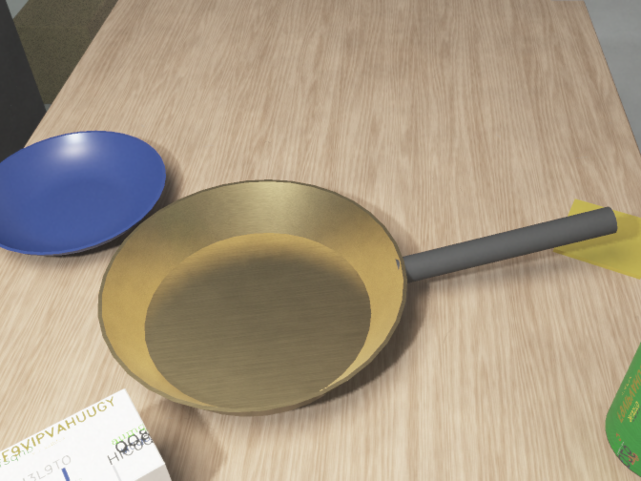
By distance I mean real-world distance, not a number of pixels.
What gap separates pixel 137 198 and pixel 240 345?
20.9cm

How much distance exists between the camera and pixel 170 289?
0.60 meters

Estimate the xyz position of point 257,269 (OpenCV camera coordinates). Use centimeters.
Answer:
(-5.5, 2.5, 61.2)

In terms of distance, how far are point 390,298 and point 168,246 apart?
0.20 m

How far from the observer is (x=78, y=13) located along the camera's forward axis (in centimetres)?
178.5

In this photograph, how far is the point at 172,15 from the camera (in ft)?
3.15

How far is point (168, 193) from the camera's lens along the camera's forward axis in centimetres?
69.5

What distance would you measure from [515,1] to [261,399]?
2.280 feet

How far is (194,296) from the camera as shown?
0.59 meters

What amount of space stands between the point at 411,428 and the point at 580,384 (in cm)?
13.3

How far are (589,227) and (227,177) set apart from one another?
1.144 ft

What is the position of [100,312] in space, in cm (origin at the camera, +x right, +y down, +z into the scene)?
(-16.6, 5.4, 53.0)

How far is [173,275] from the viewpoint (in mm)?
611

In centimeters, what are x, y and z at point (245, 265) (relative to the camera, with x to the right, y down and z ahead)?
(-6.6, 2.2, 61.6)

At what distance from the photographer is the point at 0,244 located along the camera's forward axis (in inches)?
23.83

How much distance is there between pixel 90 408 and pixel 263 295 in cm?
19.1

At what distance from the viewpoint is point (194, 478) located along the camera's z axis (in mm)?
481

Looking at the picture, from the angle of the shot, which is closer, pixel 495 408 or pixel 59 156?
pixel 495 408

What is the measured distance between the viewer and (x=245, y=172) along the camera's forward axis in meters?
0.71
